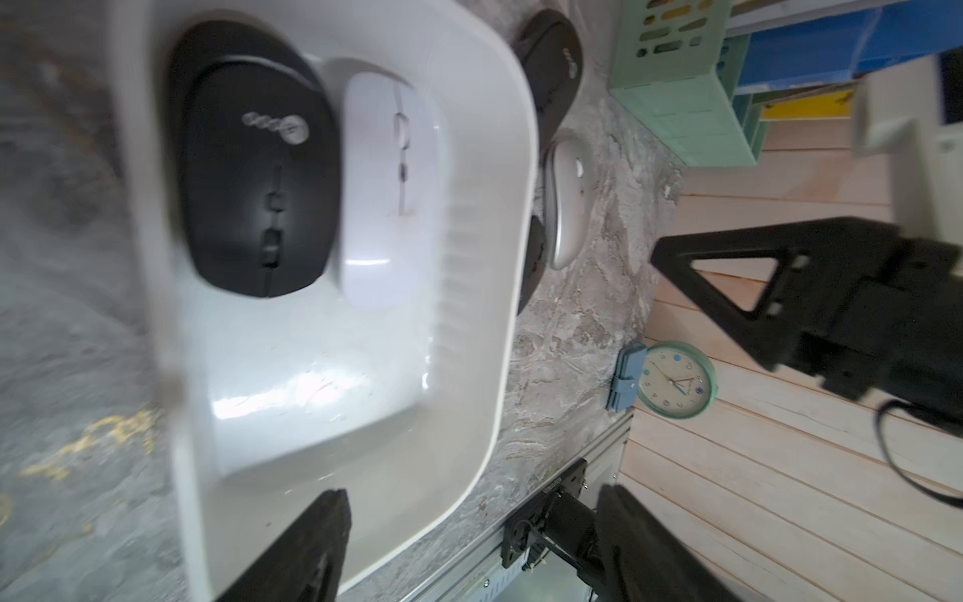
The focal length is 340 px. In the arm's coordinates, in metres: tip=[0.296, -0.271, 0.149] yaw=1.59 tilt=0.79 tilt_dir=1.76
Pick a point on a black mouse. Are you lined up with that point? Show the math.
Black mouse: at (256, 141)
Where the gripper would land if it went straight down: (301, 346)
Error right in the image ~ -0.011 m
Error up in the image ~ 0.091 m
Image right, in the arm's axes = (cos(yaw), sin(yaw)) = (cos(1.59), sin(1.59)) = (-0.019, 1.000)
Image up, in the arm's axes = (-sin(yaw), cos(yaw)) = (-1.000, -0.019)
Move = error right * image right + error up * image up = -0.011 * (-0.019, 1.000) + 0.091 * (-1.000, -0.019) = (-0.091, -0.013) m
Target = tip + move = (0.296, -0.271) + (-0.091, -0.013) = (0.205, -0.284) m
Distance to move = sqrt((-0.091)**2 + (-0.013)**2) = 0.092 m
Lined up (within 0.02 m)? 0.092 >= 0.02, so no
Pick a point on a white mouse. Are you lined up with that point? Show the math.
White mouse: at (389, 124)
Where the gripper would land if it went straight down: (301, 346)
Error right in the image ~ 0.049 m
Error up in the image ~ 0.102 m
Image right, in the arm's axes = (cos(yaw), sin(yaw)) = (cos(1.59), sin(1.59)) = (-0.019, 1.000)
Image up, in the arm's axes = (-sin(yaw), cos(yaw)) = (-1.000, -0.019)
Move = error right * image right + error up * image up = 0.049 * (-0.019, 1.000) + 0.102 * (-1.000, -0.019) = (-0.103, 0.047) m
Target = tip + move = (0.296, -0.271) + (-0.103, 0.047) = (0.193, -0.224) m
Distance to move = sqrt((-0.103)**2 + 0.047**2) = 0.113 m
Lined up (within 0.02 m)? 0.113 >= 0.02, so no
